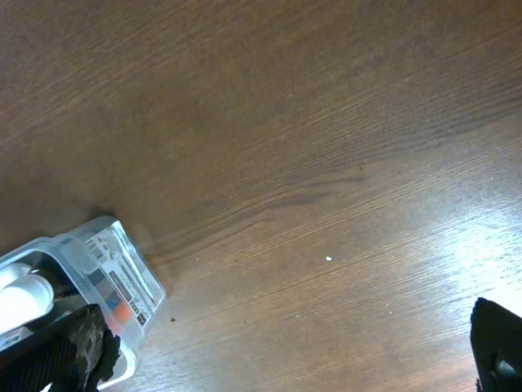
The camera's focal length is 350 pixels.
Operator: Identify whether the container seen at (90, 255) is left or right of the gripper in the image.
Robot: left
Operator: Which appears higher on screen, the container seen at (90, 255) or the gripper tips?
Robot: the container seen at (90, 255)
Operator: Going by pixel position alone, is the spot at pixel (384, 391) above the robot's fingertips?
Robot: no
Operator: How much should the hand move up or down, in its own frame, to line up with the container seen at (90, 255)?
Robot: down by 9.5 cm
